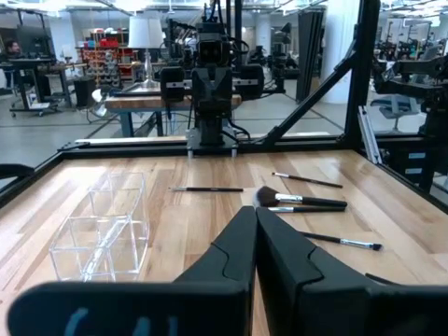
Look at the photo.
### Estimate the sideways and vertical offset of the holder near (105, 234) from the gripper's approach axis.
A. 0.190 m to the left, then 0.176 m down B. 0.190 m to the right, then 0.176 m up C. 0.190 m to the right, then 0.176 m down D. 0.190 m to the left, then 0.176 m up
A

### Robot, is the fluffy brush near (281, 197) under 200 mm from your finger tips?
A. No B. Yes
A

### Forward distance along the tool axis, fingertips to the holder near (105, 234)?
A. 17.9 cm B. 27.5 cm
B

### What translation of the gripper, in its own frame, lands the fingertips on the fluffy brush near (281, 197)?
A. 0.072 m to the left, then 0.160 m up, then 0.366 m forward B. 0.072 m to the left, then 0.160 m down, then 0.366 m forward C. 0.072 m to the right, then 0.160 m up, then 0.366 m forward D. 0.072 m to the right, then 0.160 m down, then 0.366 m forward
D

